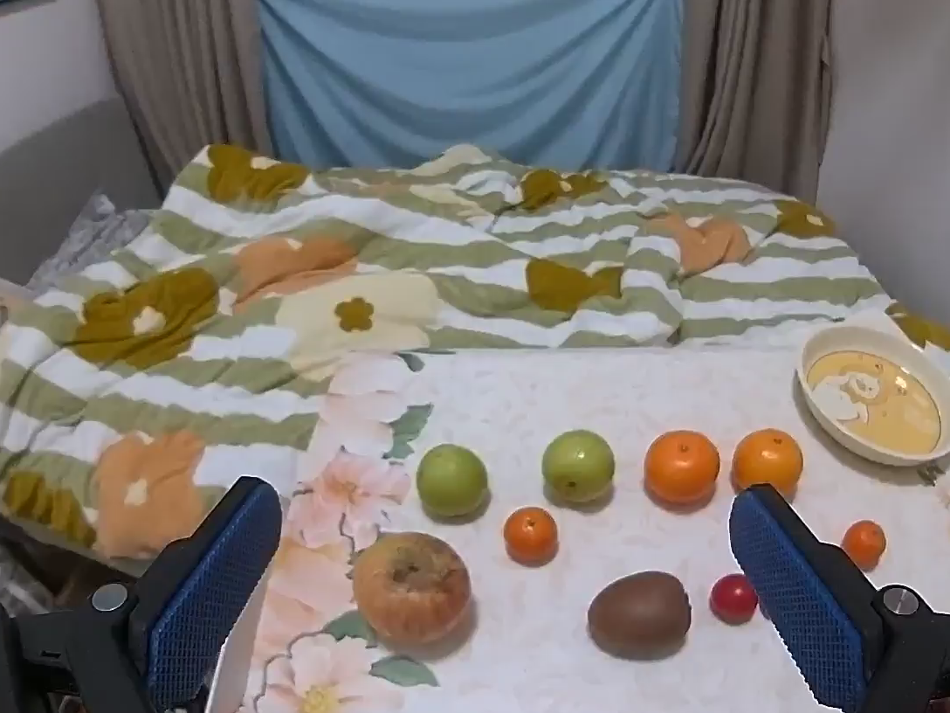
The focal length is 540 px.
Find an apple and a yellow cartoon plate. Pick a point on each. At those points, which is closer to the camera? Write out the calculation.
Apple: at (577, 464), depth: about 37.1 cm
Yellow cartoon plate: at (872, 389), depth: about 46.3 cm
Depths: 37.1 < 46.3
Answer: apple
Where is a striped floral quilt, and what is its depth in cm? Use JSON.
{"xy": [174, 369], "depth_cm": 80.6}
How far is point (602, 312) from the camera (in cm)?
82.3
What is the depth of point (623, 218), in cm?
114.6
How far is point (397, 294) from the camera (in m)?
0.897
